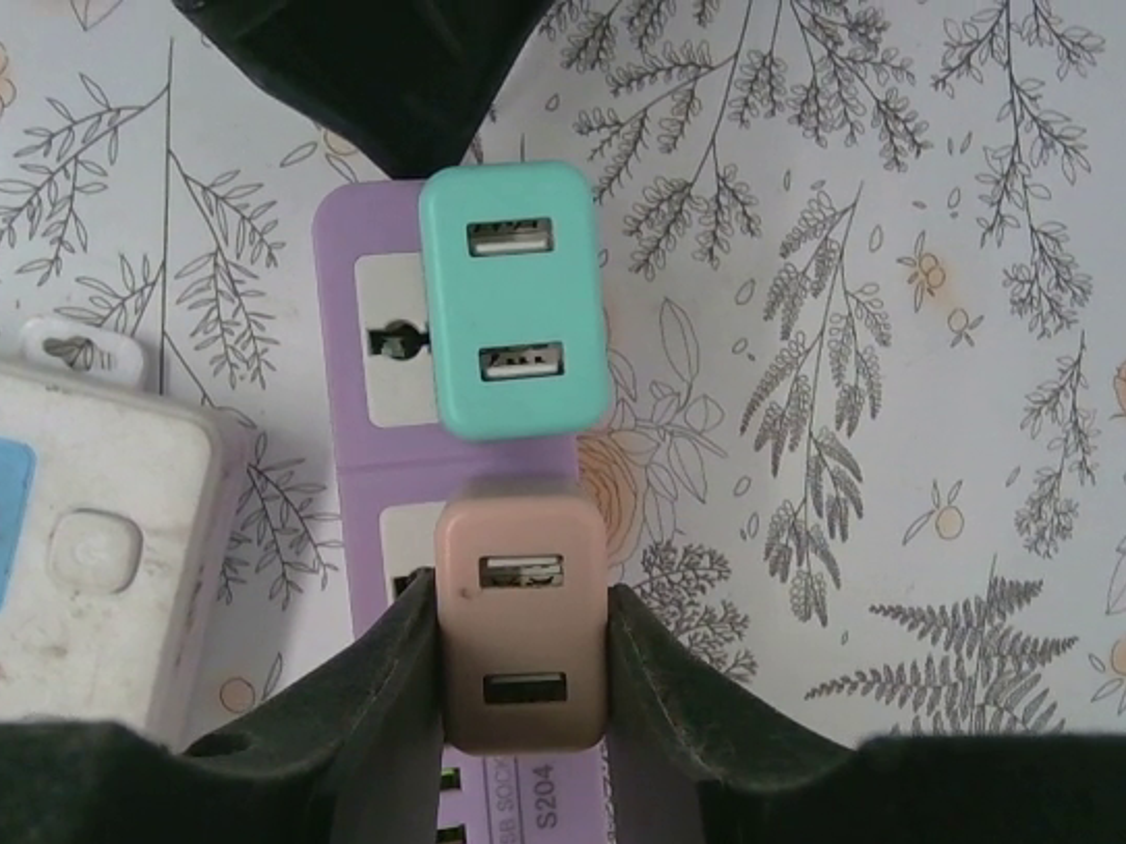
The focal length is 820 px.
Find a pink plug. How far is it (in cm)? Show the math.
Pixel: (523, 600)
Opposite edges: (521, 488), (521, 753)
Apparent size = 753 - 488 = 265 px
True size ~ 4.0 cm
Depth = focal length * true size / apparent size = 820 * 4.0 / 265 = 12.4 cm
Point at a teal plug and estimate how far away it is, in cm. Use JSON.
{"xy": [513, 295], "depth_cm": 11.8}
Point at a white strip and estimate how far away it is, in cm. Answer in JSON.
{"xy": [57, 540], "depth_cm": 15.5}
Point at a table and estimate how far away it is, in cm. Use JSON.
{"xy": [865, 314], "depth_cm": 20.6}
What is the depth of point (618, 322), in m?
0.197
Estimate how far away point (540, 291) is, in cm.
11.8
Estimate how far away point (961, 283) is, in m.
0.208
